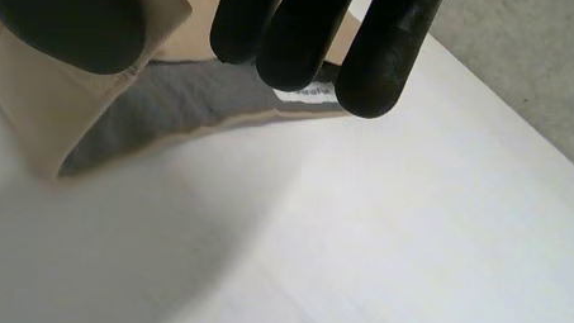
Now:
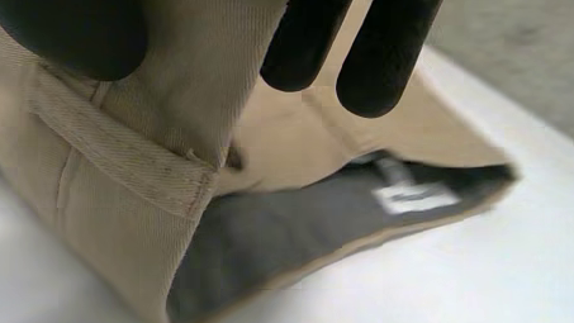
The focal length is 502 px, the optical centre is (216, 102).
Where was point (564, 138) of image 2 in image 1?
[462, 68]
